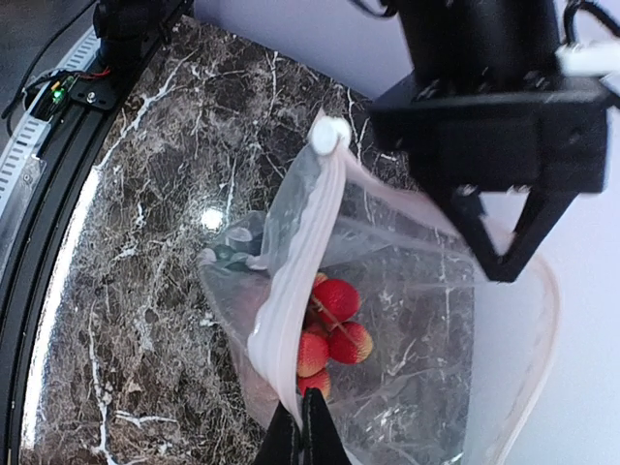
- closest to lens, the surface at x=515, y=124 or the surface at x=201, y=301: The surface at x=515, y=124
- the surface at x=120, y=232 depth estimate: 14 inches
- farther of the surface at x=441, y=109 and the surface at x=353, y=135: The surface at x=353, y=135
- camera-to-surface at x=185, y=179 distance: 16 inches
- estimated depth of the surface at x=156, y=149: 16 inches
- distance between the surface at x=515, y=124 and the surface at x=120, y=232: 15 inches
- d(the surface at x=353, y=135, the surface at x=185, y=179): 12 inches
